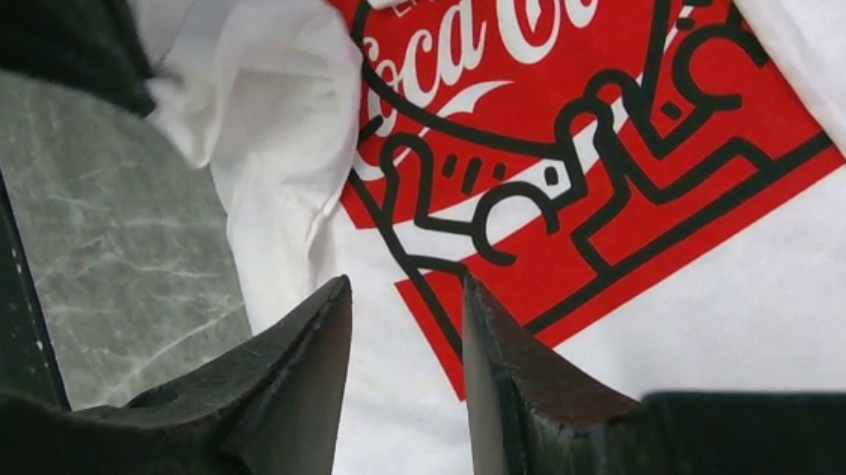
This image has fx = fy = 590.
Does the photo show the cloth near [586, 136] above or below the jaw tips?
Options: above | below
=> above
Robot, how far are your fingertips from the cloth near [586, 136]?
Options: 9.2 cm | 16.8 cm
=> 16.8 cm
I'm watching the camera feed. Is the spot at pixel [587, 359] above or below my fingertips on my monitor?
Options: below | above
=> below
